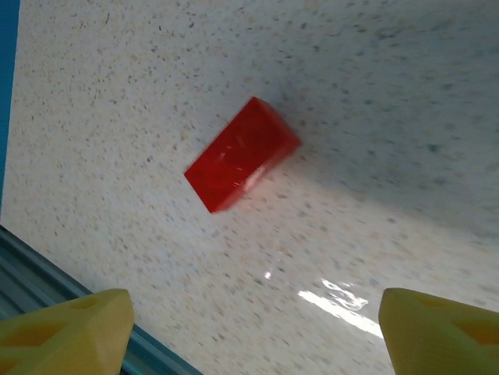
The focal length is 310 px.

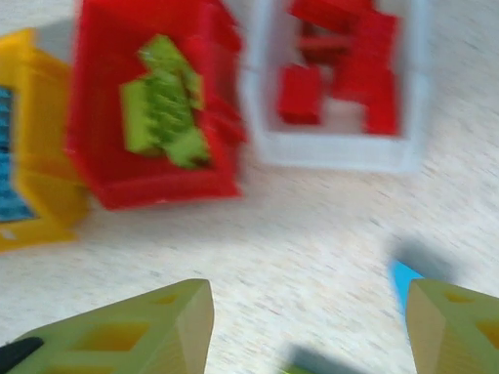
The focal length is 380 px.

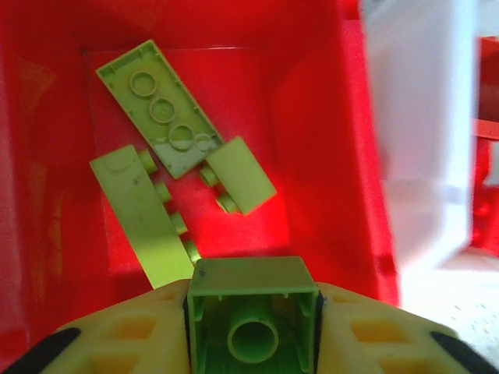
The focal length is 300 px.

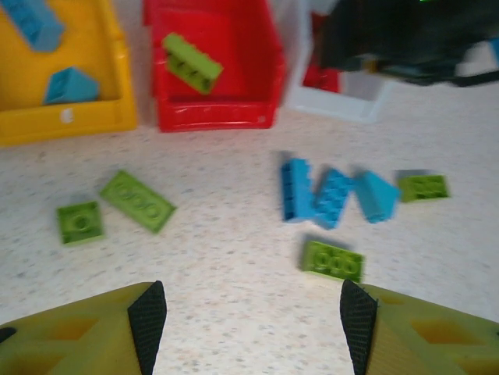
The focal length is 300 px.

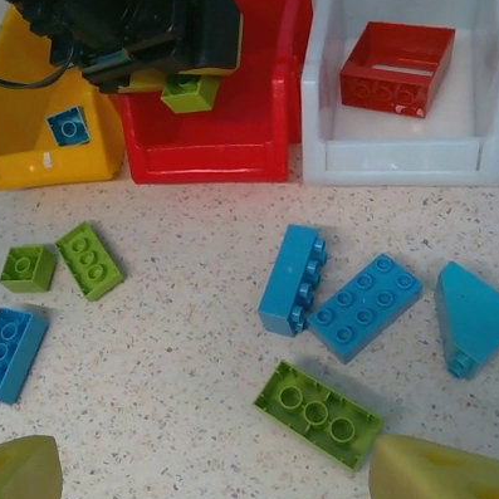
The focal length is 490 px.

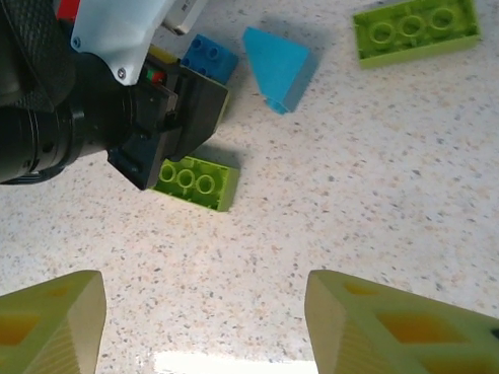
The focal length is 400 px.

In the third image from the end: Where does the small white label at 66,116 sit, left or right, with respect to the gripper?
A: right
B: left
B: left
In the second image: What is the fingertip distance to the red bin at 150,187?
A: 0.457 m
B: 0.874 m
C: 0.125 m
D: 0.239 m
D: 0.239 m
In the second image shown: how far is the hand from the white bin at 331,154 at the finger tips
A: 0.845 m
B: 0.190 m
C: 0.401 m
B: 0.190 m
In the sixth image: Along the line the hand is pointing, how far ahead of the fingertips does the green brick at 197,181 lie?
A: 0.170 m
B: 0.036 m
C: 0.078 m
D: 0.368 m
A: 0.170 m
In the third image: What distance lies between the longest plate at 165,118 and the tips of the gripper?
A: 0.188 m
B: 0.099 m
B: 0.099 m
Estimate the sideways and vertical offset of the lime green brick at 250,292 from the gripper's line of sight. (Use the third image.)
left by 0.001 m, then up by 0.015 m
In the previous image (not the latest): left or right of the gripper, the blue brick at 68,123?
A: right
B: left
B: left
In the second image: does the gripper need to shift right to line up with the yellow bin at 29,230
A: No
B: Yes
A: No
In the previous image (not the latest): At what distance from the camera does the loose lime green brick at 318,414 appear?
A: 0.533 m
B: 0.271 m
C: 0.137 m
B: 0.271 m
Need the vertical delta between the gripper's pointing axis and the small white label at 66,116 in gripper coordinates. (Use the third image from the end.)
up by 0.011 m
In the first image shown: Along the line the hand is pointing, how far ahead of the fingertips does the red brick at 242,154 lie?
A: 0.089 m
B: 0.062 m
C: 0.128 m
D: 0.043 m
A: 0.089 m
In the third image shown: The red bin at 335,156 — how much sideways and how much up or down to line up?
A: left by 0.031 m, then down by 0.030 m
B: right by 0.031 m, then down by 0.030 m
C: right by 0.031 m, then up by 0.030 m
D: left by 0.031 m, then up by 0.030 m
C: right by 0.031 m, then up by 0.030 m
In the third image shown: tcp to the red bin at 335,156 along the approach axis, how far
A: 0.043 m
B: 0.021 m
A: 0.043 m
